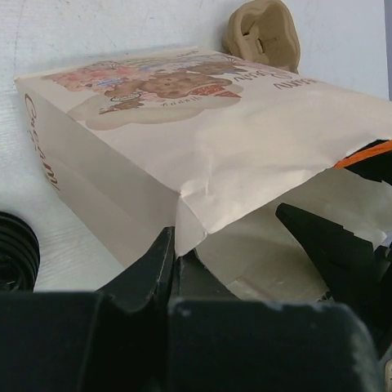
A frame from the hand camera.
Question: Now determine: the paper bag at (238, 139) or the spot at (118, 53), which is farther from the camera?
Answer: the spot at (118, 53)

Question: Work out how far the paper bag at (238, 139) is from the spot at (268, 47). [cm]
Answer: about 36.5 cm

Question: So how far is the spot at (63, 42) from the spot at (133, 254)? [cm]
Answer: about 28.4 cm

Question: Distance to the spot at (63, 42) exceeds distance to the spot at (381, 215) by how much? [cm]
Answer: about 11.6 cm

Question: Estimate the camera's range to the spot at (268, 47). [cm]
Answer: about 46.2 cm

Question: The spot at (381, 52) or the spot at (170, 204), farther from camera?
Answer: the spot at (381, 52)

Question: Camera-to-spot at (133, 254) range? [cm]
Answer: about 18.3 cm

